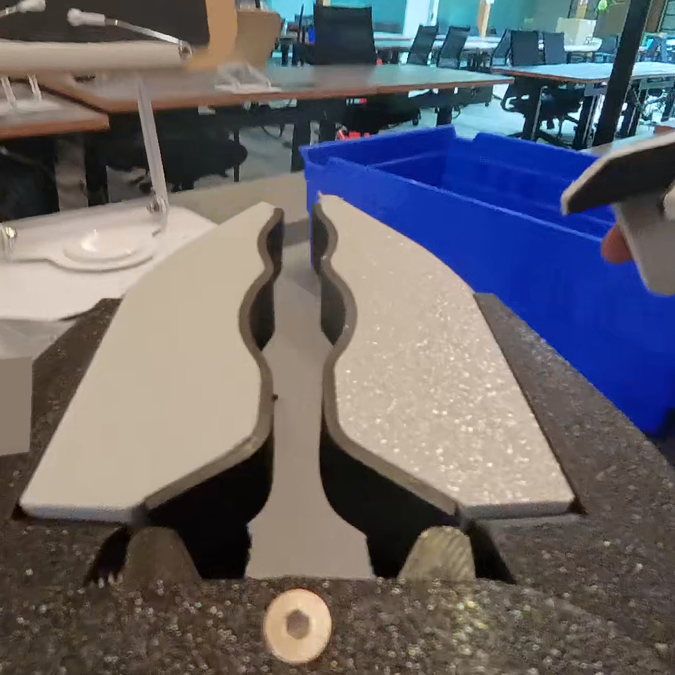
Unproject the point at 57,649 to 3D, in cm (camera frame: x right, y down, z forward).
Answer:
(-2.5, 2.6, 5.2)

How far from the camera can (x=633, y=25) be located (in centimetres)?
132.5

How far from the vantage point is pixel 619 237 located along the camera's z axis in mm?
220

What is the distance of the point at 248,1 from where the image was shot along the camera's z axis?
2.418 meters

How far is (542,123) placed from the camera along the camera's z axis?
4672mm

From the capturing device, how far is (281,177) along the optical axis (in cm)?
68.4

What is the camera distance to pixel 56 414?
0.245ft

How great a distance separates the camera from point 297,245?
0.507 meters

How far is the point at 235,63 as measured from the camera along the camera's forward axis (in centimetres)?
193.0

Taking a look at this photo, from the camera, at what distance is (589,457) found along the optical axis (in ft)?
0.244
